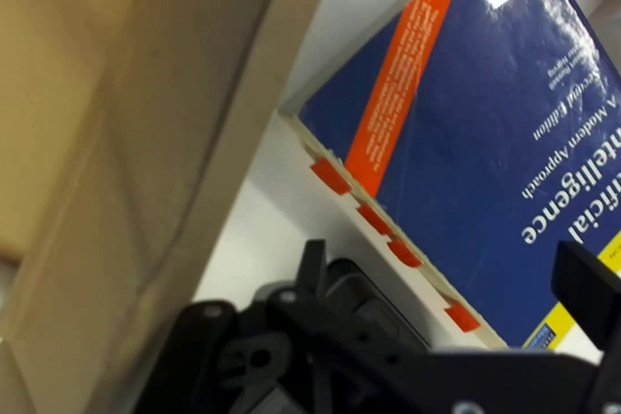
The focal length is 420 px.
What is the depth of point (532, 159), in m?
0.282
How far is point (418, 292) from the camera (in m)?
0.316
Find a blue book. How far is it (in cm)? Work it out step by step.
Position in the image: (475, 124)
Opposite edges: (406, 246), (607, 56)
Size in the image = sqrt((607 - 406)^2 + (246 - 56)^2) = 277 px
Real size: about 18.6 cm
Distance = focal length * real size / size in the image = 420 * 18.6 / 277 = 28.2 cm
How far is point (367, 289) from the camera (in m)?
0.244
